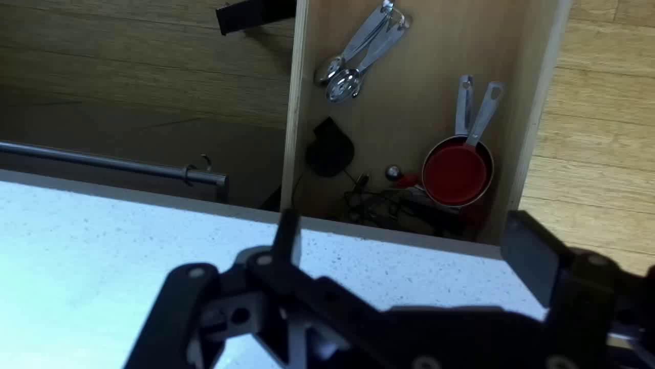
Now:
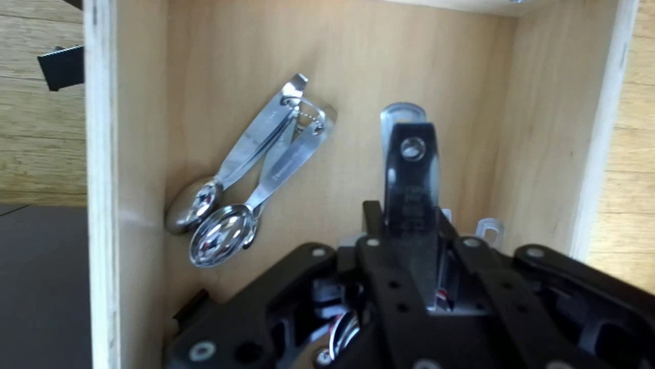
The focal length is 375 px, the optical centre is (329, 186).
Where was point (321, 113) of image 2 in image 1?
[403, 17]
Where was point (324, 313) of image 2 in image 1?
on the gripper
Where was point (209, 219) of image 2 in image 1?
[336, 76]
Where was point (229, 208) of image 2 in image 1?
[347, 71]
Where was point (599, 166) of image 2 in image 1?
[558, 37]
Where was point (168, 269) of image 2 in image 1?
[312, 105]
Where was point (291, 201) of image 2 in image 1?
[382, 71]
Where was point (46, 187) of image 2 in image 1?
[210, 109]
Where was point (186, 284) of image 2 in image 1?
[320, 115]
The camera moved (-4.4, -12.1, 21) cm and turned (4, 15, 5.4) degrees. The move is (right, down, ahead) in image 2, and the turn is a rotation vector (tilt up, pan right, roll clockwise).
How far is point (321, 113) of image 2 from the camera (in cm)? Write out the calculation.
Match in image 1: (403, 17)
Lens distortion: small
With the camera's turn undone = (403, 17) rotated by (-4, -15, -5.4) degrees = (289, 48)
Shift in y = 48 - 113 = -65 px
Pixels from centre = 48 - 186 = -138 px
Depth = (focal length * move down - pixels from centre * move ahead) / shift = (375 * (-12.1) - (-138) * 21) / (-65) = (-4537.5 - (-2898)) / (-65) = -1639.5 / (-65) = 25.2 cm
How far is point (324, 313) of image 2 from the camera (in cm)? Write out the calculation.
Match in image 1: it moves with the camera, so can't triangulate
Depth: about 12.2 cm
